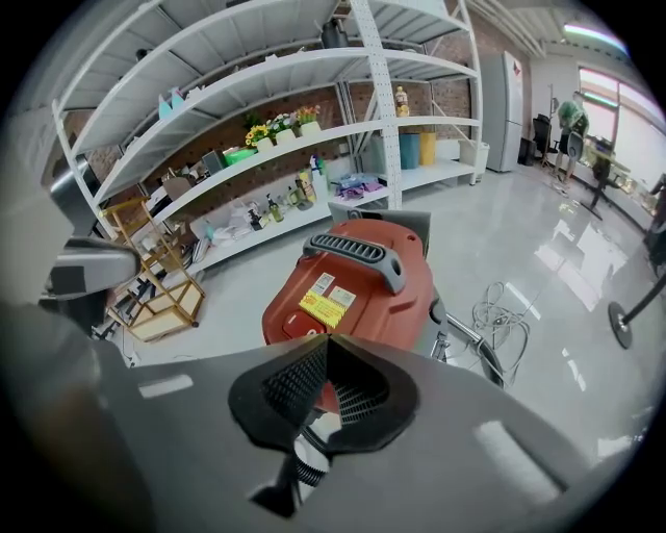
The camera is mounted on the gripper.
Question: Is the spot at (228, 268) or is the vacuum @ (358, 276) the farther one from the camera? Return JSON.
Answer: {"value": "spot at (228, 268)"}

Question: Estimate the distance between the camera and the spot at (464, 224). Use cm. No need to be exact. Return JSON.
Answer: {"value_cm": 79}

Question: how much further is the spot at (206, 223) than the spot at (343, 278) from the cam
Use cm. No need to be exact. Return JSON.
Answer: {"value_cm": 82}

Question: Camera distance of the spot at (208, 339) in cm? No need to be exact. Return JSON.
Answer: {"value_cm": 67}

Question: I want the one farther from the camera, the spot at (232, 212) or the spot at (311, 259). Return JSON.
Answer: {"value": "spot at (232, 212)"}

